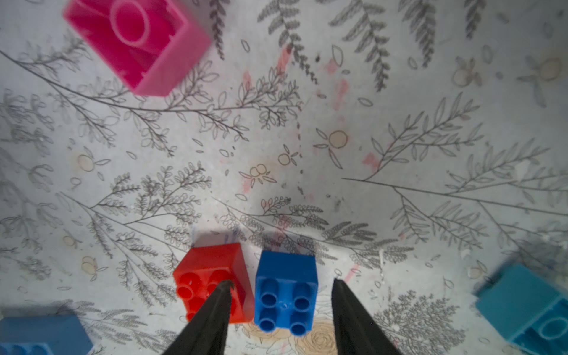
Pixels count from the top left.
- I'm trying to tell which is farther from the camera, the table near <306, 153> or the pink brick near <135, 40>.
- the table
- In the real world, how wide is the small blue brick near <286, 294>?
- 31 millimeters
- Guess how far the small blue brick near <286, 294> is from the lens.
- 101 millimeters
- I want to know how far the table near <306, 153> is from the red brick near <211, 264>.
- 72 millimeters
